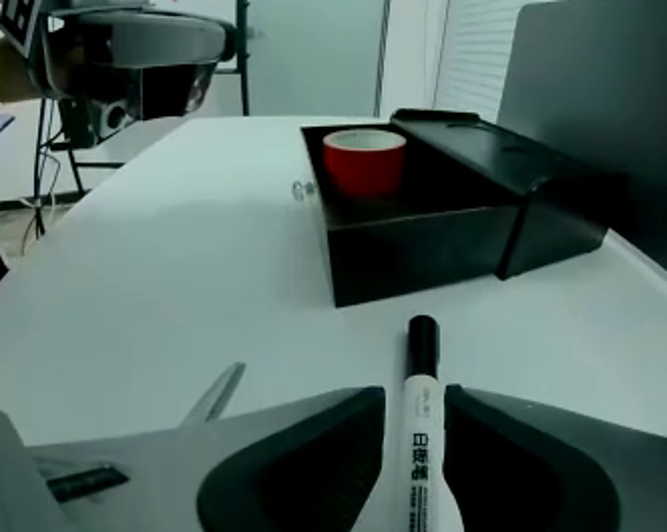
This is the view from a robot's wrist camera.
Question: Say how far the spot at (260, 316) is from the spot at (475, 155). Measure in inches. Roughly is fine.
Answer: A string stretched from the spot at (260, 316) to the spot at (475, 155) would measure 8 inches.

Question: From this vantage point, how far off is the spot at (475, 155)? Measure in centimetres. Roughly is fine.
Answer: The estimated depth of the spot at (475, 155) from the camera is 22 centimetres.

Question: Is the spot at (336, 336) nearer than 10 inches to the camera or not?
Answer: Yes

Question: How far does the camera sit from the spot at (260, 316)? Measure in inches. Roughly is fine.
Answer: The spot at (260, 316) has a depth from the camera of 7 inches.

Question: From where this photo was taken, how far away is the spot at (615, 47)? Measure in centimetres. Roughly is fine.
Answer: The camera sees the spot at (615, 47) at a depth of 16 centimetres.

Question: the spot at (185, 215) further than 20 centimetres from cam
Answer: Yes

